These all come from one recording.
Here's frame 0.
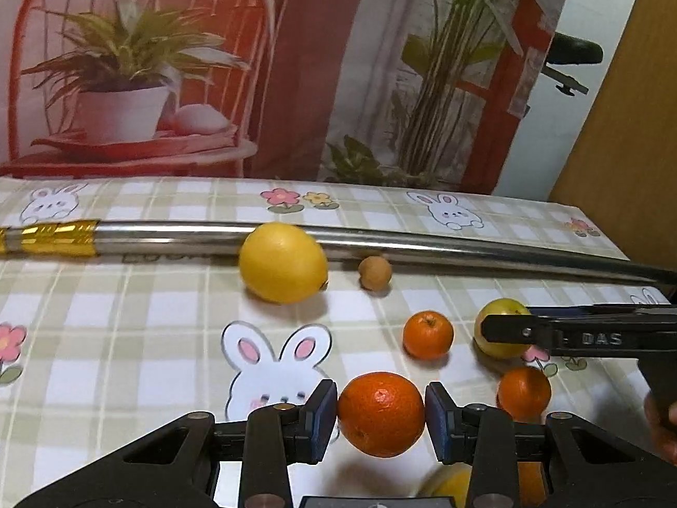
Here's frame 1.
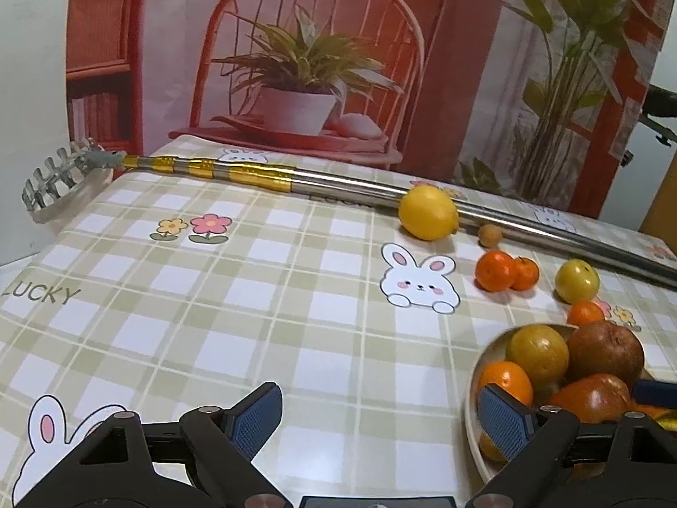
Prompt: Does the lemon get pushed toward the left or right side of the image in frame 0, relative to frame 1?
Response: left

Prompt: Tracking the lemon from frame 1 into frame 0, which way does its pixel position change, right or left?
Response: left

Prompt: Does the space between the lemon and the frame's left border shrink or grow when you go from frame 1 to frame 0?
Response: shrink

